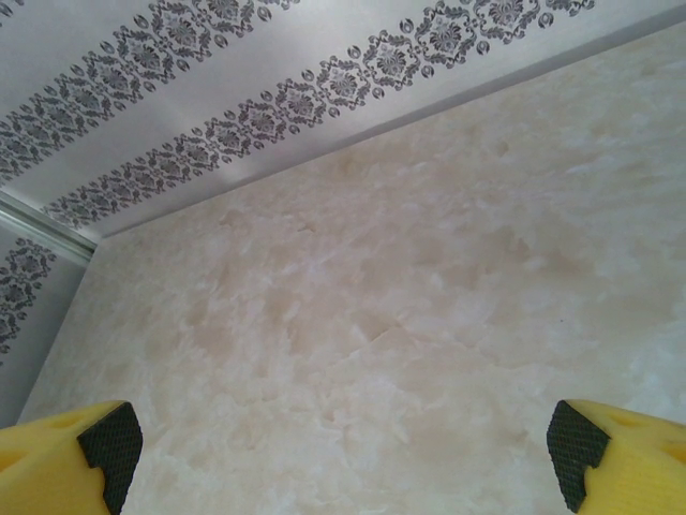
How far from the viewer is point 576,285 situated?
30.6cm

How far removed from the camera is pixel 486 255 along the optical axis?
0.357m

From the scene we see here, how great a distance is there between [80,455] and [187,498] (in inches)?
15.26

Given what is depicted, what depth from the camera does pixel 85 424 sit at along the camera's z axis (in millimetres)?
78

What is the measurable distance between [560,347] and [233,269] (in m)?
0.379

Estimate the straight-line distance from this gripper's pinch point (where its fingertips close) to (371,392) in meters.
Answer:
0.269

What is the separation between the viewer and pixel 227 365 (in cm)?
45.5

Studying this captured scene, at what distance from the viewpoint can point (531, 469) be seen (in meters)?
0.266

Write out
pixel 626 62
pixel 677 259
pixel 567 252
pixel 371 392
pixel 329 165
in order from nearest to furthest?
1. pixel 677 259
2. pixel 567 252
3. pixel 371 392
4. pixel 626 62
5. pixel 329 165

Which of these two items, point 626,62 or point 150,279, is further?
point 150,279

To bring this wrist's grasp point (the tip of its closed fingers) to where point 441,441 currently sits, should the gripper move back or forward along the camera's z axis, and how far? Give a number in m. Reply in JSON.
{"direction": "forward", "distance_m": 0.210}

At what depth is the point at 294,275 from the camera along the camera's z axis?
46.9cm

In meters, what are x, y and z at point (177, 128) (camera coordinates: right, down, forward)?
(-0.219, -0.176, 0.553)

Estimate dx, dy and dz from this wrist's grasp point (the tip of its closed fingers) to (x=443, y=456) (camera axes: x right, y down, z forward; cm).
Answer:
(7.0, 10.3, 20.4)

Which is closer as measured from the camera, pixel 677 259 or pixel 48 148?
pixel 677 259

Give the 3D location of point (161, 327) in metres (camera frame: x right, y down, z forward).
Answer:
(-0.240, 0.087, 0.554)

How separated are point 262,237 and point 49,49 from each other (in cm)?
31.5

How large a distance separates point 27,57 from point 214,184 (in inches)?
10.22

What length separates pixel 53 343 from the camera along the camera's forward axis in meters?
0.695

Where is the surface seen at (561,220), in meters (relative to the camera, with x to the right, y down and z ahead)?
(0.175, -0.033, 0.336)

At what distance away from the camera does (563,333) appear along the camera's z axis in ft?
0.971

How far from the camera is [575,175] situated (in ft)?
1.147

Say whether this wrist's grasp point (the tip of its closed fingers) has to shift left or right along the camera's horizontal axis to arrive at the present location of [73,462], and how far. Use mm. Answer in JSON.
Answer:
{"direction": "left", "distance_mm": 48}

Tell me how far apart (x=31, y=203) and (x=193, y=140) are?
381 millimetres

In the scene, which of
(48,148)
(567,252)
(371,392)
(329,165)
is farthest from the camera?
(48,148)

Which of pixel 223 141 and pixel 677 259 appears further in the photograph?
pixel 223 141

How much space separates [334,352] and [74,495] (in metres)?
0.322
